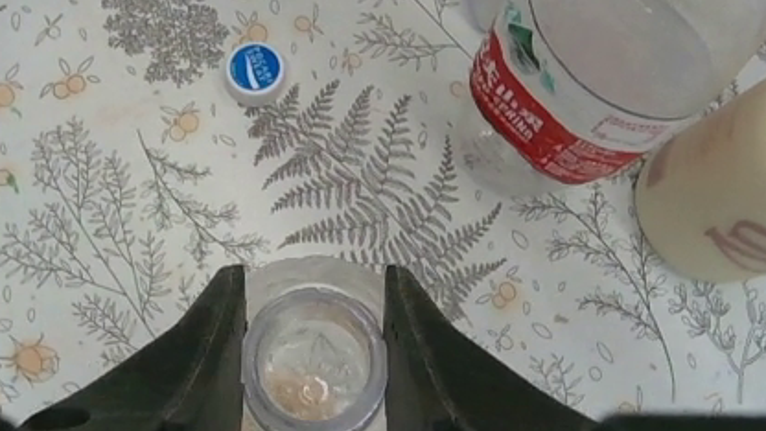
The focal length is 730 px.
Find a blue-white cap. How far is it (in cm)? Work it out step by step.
Pixel: (255, 69)
Opposite edges: (255, 43), (255, 105)
Span in the image = 105 − 43 = 62 px
Actual span ≈ 3.1 cm
Distance = focal length × actual span / span in the image = 730 × 3.1 / 62 = 36.5 cm
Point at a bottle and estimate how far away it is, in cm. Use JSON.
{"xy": [643, 8], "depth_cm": 20.5}
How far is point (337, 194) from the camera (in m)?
0.359
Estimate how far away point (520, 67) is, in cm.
27.7
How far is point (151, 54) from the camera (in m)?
0.372
